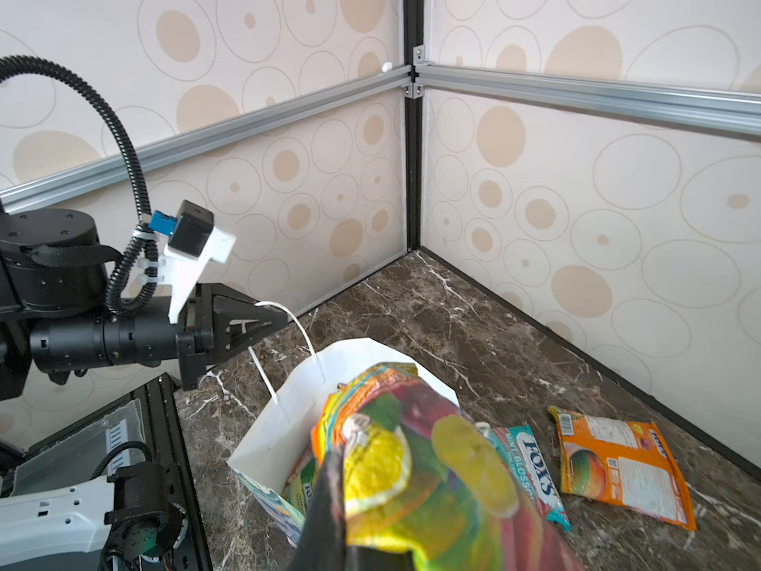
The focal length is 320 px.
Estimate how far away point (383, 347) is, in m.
0.379
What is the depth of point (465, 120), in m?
0.660
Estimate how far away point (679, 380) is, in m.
0.529
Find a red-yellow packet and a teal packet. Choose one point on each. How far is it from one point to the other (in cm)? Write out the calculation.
Red-yellow packet: at (621, 468), depth ≈ 45.9 cm
Teal packet: at (513, 441), depth ≈ 50.2 cm
Difference across the image ≈ 13.4 cm
Depth difference = 50.2 − 45.9 = 4.3 cm
Straight-line distance = √(difference across the image² + depth difference²) = √(13.4² + 4.3²) = 14.1 cm
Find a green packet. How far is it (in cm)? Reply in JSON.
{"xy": [301, 482], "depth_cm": 39.9}
